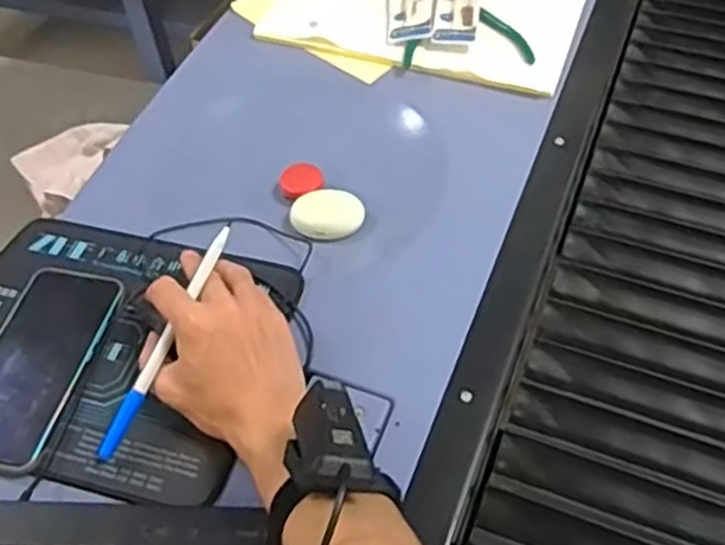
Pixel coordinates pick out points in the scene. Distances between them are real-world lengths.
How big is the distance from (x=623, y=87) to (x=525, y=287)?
0.262 meters

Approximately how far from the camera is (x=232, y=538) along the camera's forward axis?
1.511 ft

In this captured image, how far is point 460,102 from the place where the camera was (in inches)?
28.70

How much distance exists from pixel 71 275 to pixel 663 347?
45.4cm

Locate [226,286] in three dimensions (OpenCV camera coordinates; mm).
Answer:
(-94, 9, 540)

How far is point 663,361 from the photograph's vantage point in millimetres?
574

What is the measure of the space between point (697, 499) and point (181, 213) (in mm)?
459

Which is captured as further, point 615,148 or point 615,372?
point 615,148

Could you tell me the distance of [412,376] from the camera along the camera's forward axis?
55.4 cm

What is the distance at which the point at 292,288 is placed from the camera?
597 millimetres

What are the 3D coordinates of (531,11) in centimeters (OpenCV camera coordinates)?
(17.4, -26.9, 80.1)

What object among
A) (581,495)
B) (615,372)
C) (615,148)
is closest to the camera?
(581,495)

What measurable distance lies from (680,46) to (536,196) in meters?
0.262

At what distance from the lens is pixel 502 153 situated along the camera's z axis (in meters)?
0.687

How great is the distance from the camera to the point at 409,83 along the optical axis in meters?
0.750

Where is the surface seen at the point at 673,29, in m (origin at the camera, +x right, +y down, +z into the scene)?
(0.316, -0.247, 0.790)

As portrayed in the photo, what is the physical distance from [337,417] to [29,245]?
1.205ft

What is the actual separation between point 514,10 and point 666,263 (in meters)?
0.327

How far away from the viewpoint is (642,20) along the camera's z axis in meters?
0.797

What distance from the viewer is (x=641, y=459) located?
0.523m

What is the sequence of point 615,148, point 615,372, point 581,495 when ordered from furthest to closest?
1. point 615,148
2. point 615,372
3. point 581,495

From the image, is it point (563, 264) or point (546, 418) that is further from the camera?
point (563, 264)

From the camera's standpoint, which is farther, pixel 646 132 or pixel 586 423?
pixel 646 132
